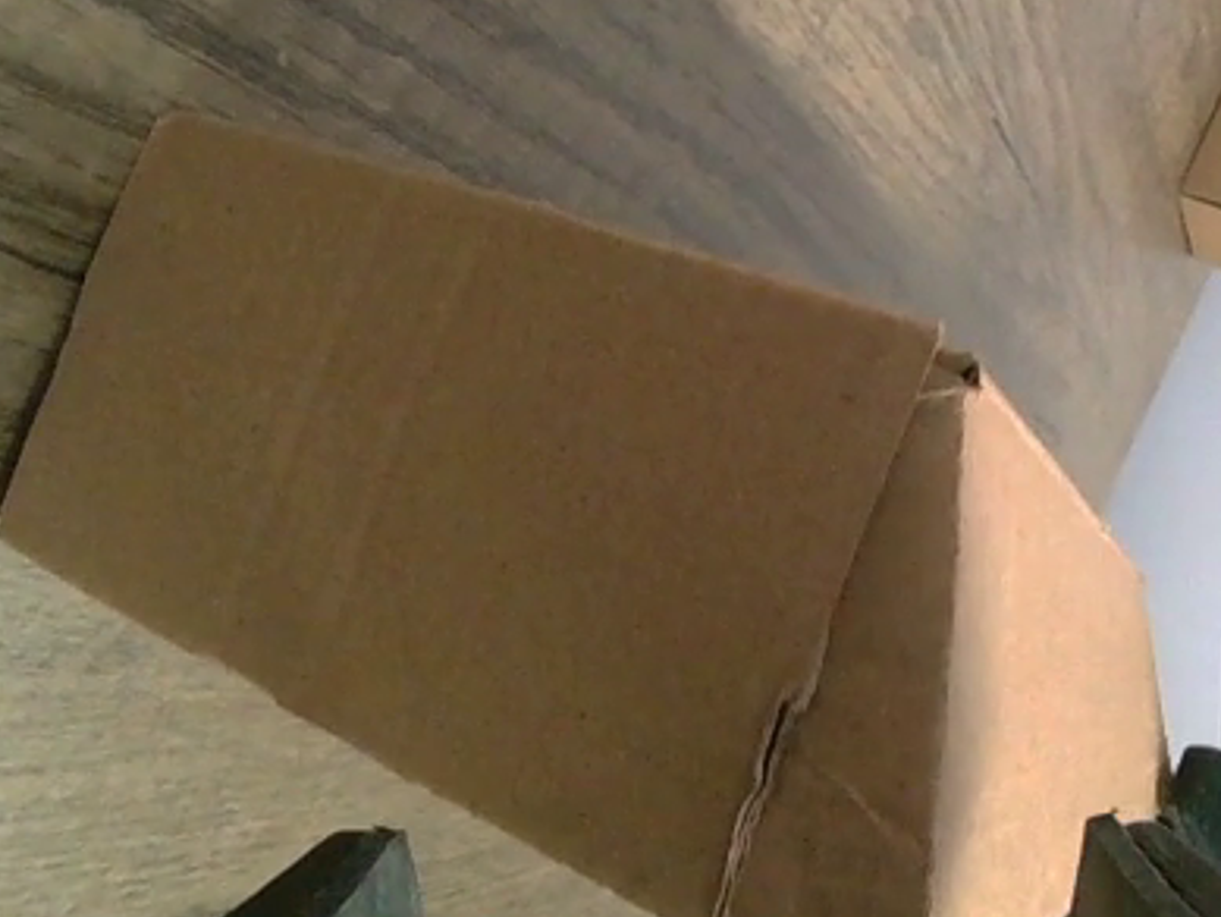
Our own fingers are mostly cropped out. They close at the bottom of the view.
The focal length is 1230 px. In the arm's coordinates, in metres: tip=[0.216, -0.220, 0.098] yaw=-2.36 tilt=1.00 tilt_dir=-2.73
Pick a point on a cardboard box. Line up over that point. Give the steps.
Cardboard box: pixel (648, 544)
Where the gripper would land: (642, 828)
Gap right in the picture ≈ 0.013 m
Gap up in the picture ≈ 0.016 m
Picture right, in the arm's axes = (cos(yaw), sin(yaw)) = (cos(-2.36), sin(-2.36)) = (-0.710, -0.704)
Picture up, in the arm's axes = (-sin(yaw), cos(yaw)) = (0.704, -0.710)
Move = gap right × picture right + gap up × picture up = 0.013 × (-0.710, -0.704) + 0.016 × (0.704, -0.710) = (0.002, -0.021) m
Goal = tip + move = (0.216, -0.220) + (0.002, -0.021) = (0.218, -0.241) m
Length of the move = √(0.002² + (-0.021)²) = 0.021 m
Lined up to begin with (within 0.02 m)? 0.021 ≥ 0.02, so no
